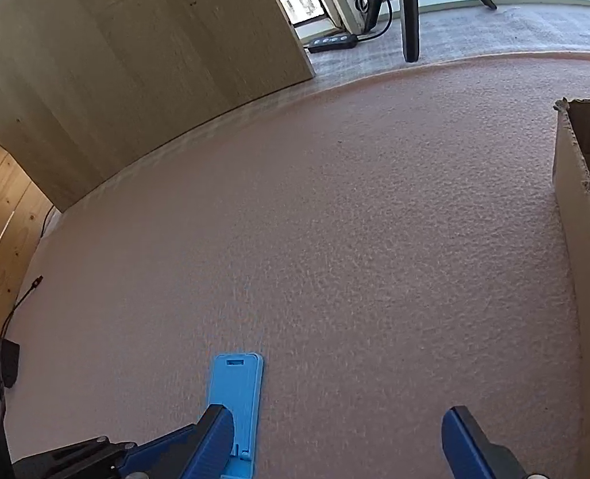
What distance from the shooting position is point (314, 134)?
12.23 inches

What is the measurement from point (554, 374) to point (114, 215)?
0.492m

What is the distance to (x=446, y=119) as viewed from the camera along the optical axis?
0.251m

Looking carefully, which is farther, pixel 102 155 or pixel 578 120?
pixel 102 155

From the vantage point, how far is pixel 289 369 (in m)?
0.192

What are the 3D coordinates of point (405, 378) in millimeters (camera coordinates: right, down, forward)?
(54, 67, 158)

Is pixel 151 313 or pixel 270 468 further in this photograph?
pixel 151 313

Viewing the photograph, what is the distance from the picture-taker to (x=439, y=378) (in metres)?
0.151

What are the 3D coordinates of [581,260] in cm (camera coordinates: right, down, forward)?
(12.7, 0.2, 12.1)

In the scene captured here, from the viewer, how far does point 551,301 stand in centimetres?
14.3

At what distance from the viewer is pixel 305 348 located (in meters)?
0.195

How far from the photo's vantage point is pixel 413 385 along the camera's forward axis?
0.506 ft

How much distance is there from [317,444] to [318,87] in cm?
34.6

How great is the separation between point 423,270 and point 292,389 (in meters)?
0.099

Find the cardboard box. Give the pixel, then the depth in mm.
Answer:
(581, 293), 123 mm

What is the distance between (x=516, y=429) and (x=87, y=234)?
1.790 feet

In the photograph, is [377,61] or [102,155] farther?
[102,155]

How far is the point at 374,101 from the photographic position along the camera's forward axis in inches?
11.91

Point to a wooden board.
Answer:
(133,34)
